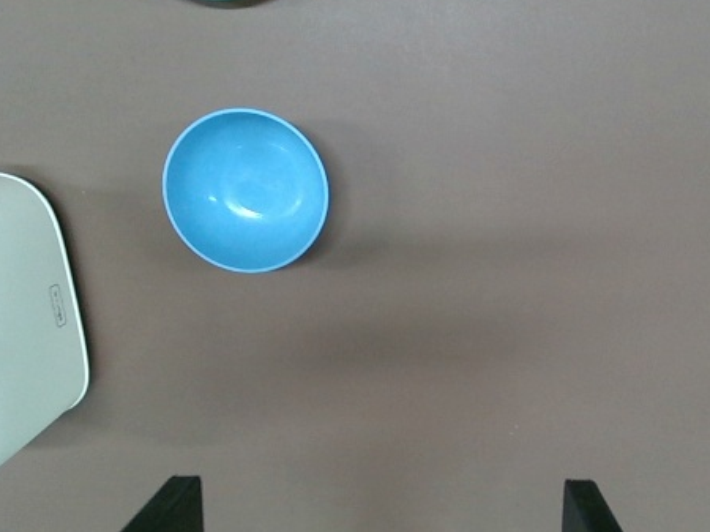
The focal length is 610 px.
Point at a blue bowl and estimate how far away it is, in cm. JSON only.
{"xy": [246, 183], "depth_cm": 53.4}
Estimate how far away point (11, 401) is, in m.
0.470
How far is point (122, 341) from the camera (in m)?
0.586
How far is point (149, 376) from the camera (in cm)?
59.6
